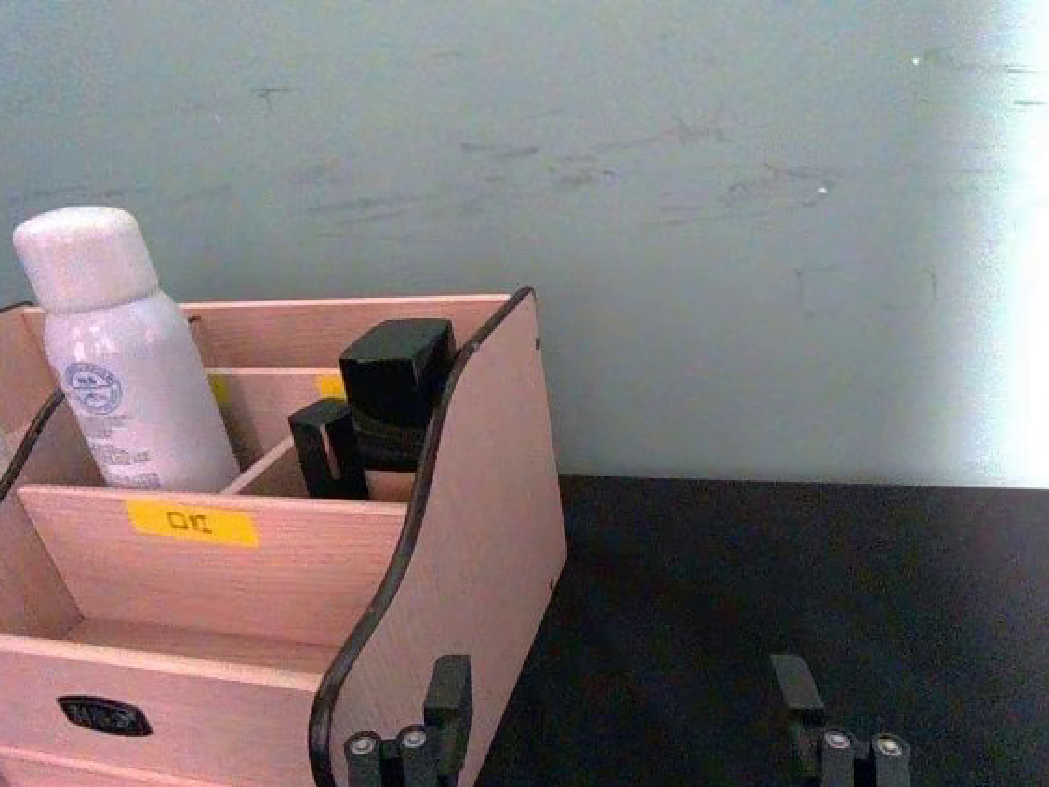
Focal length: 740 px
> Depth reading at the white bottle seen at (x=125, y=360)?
240 millimeters.
